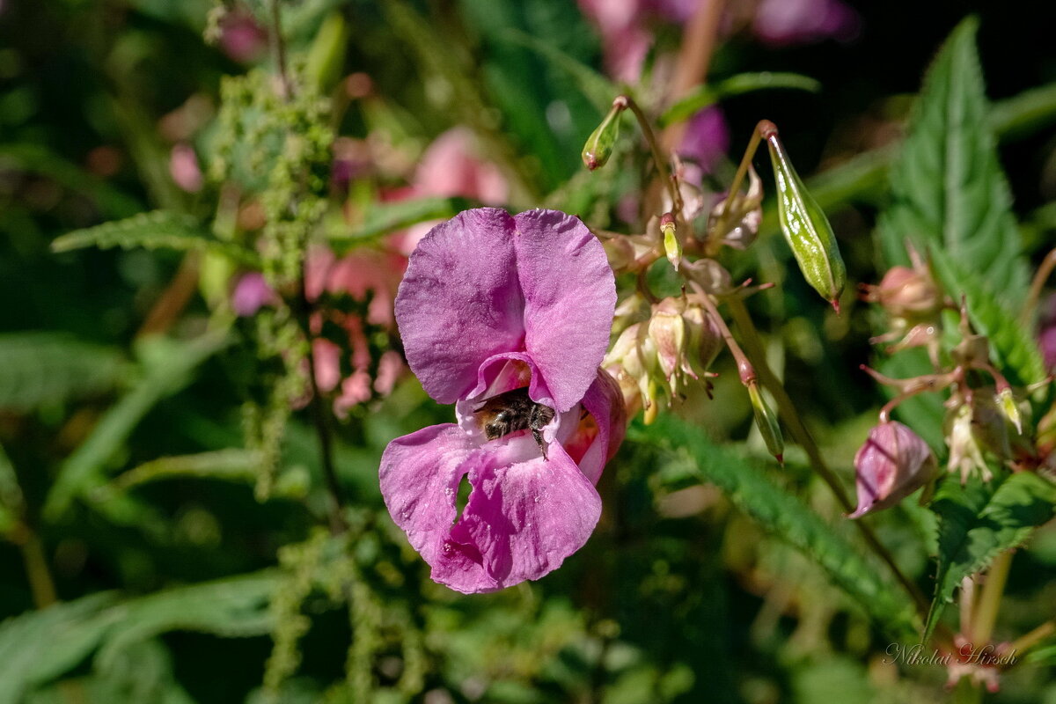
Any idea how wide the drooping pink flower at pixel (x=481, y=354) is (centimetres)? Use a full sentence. Measured across, the drooping pink flower at pixel (x=481, y=354) comes to 2.0 cm.
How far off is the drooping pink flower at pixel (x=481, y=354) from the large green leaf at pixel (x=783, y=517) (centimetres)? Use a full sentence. The vector from the large green leaf at pixel (x=783, y=517) to the drooping pink flower at pixel (x=481, y=354) has a length of 4.3 cm.
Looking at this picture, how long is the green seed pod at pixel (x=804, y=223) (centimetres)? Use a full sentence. Along its longest axis, the green seed pod at pixel (x=804, y=223) measures 2.0 cm.
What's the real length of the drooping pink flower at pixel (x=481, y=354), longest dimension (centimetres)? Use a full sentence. Measured along its longest side, the drooping pink flower at pixel (x=481, y=354) is about 3.8 cm.
